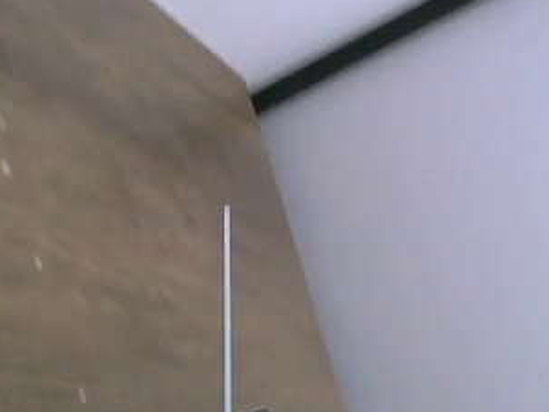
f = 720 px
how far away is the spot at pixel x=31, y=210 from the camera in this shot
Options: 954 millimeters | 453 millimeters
453 millimeters
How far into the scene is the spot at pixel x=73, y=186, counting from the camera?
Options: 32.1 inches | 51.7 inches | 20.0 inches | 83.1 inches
20.0 inches
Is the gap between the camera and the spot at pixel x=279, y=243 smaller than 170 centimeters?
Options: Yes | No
Yes
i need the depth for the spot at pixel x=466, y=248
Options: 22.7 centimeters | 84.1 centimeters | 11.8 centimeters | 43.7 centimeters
84.1 centimeters
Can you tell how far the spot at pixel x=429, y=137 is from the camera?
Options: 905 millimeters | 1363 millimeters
905 millimeters
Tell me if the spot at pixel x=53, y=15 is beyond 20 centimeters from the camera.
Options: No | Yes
Yes
